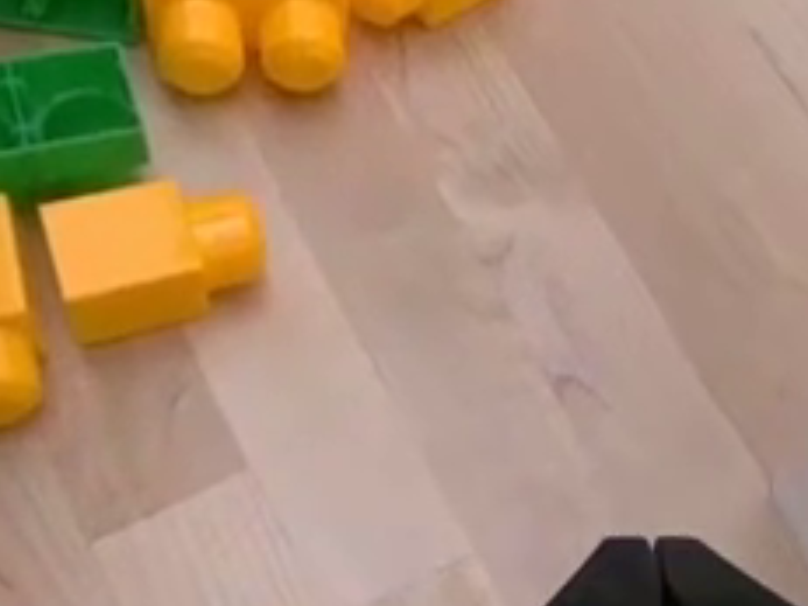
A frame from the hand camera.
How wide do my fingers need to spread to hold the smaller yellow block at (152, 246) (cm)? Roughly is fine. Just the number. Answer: 4
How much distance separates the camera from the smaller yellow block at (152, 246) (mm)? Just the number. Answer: 312
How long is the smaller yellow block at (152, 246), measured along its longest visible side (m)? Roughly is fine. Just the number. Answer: 0.06
